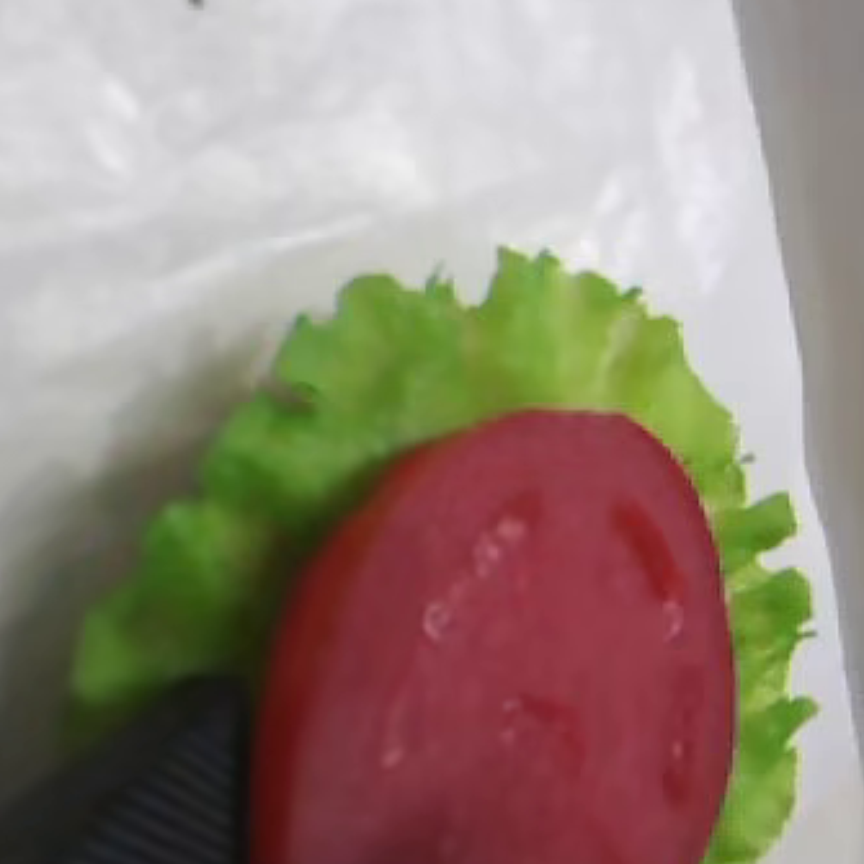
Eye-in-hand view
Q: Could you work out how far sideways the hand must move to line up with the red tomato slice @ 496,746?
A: left by 1.1 centimeters
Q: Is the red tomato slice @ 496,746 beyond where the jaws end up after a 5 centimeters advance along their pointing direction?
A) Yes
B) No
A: B)
